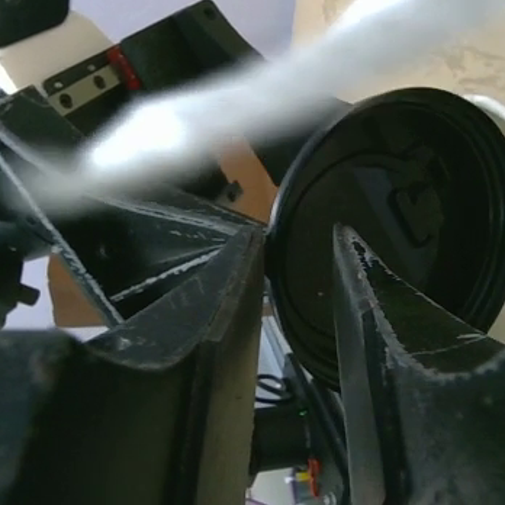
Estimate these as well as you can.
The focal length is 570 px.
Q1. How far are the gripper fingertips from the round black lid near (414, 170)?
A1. 0.044 m away.

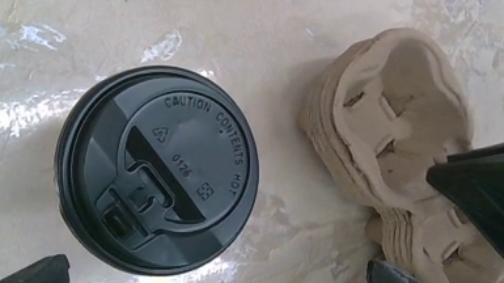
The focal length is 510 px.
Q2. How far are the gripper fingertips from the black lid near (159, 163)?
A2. 0.074 m away.

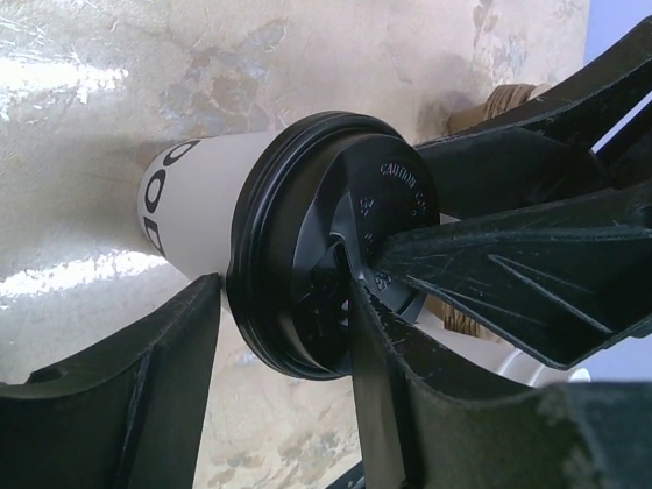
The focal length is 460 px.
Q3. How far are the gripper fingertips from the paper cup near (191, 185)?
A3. 0.055 m away.

